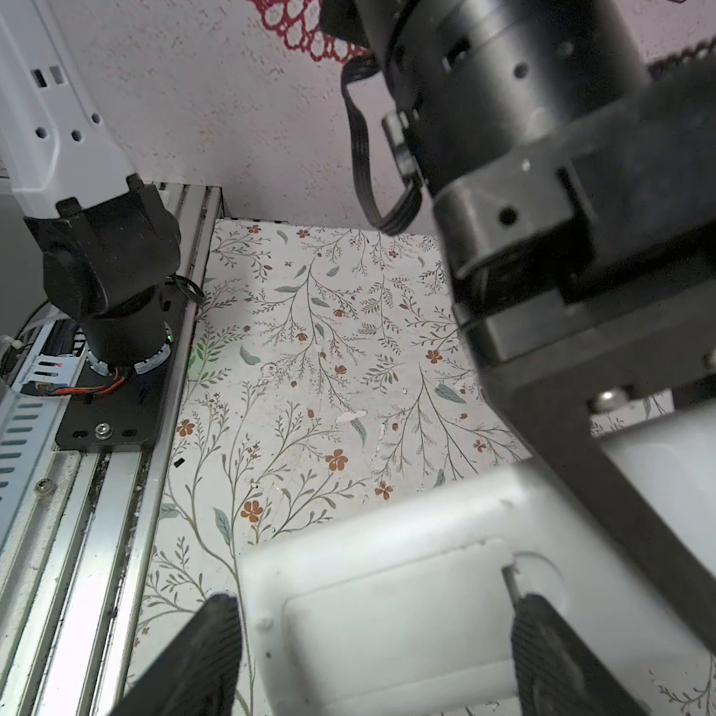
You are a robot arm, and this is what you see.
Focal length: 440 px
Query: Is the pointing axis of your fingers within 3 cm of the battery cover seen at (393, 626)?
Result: yes
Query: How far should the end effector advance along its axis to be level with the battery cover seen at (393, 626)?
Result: around 0.6 cm
